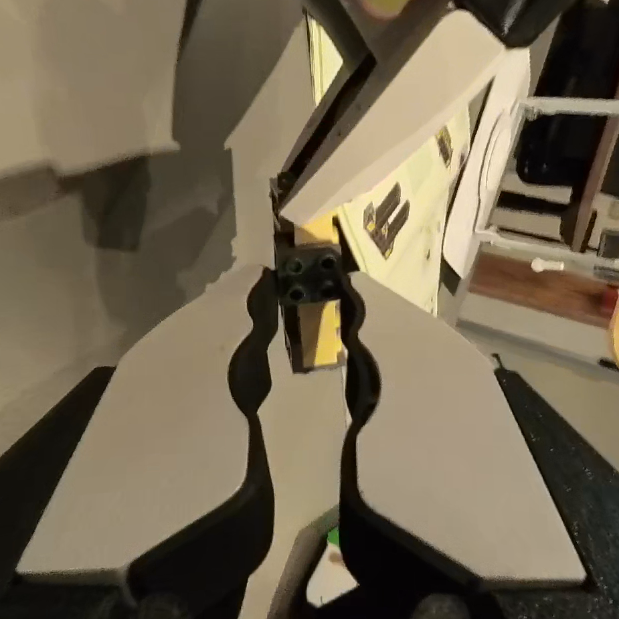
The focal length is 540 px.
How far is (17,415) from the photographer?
0.134 m

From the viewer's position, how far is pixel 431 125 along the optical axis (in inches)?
4.28

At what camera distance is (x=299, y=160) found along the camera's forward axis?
14.3cm

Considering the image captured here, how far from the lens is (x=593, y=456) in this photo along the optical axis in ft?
0.255

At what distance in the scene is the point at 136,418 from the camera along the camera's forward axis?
0.083 metres

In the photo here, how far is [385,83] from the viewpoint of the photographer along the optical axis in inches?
4.11

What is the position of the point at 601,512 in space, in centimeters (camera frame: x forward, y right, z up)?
(7.0, 3.8, -2.7)

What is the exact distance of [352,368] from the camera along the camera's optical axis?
0.100 meters

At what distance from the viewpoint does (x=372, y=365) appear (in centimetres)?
9.5

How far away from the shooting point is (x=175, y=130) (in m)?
0.155
